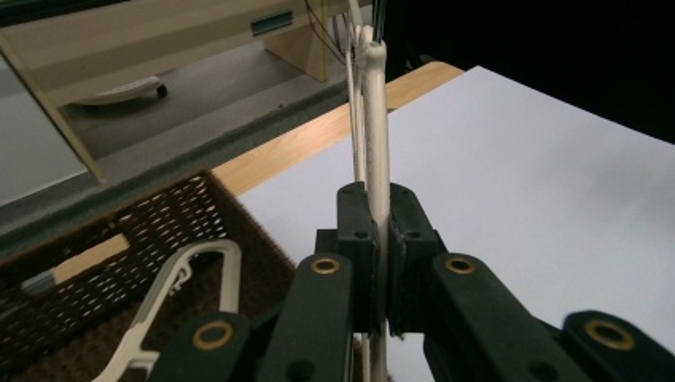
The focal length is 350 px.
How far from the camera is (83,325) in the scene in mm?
337

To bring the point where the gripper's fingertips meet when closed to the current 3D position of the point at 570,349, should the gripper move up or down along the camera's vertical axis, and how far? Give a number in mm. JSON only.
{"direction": "down", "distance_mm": 19}

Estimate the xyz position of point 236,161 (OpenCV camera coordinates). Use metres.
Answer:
(-0.162, -0.047, 0.552)

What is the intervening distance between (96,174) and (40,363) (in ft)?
4.049

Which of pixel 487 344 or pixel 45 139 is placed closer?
pixel 487 344

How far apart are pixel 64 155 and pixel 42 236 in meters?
0.301

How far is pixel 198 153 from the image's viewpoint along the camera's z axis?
1486mm

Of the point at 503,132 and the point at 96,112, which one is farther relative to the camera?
the point at 96,112

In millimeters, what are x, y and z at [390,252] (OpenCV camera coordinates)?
(13, 15, 86)

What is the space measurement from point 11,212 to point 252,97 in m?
1.070

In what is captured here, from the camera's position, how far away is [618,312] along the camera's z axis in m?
0.354

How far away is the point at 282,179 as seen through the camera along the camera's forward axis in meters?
0.495

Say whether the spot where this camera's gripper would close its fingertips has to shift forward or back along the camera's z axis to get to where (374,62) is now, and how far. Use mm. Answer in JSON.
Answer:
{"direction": "back", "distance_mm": 28}

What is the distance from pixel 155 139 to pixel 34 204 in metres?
0.505

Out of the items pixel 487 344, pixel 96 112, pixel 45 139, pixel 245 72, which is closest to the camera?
pixel 487 344

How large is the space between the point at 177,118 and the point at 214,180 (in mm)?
1533

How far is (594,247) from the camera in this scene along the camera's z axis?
1.342ft

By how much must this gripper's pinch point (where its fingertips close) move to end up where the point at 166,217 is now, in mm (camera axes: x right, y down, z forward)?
(-177, 18, 223)

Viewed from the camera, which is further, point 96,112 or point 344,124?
point 96,112

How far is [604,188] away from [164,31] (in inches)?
55.37

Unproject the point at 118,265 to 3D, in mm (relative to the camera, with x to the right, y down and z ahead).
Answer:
(-211, 71, 330)

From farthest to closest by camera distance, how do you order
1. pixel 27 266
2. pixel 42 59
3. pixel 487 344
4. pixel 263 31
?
pixel 263 31, pixel 42 59, pixel 27 266, pixel 487 344

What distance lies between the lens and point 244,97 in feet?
5.874

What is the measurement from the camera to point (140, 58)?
49.62 inches

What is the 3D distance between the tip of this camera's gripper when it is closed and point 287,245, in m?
0.316

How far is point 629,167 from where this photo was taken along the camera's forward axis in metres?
0.505

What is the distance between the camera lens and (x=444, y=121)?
0.590 metres
